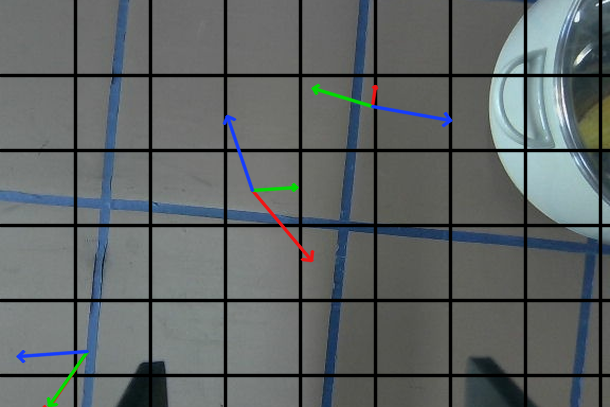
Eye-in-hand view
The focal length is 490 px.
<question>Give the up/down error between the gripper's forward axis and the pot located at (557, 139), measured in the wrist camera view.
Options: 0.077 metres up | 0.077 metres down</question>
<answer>0.077 metres up</answer>
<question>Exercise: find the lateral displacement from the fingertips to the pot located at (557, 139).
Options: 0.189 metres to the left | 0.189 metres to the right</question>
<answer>0.189 metres to the right</answer>
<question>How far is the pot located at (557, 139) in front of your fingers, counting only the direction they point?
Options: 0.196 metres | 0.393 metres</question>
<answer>0.196 metres</answer>
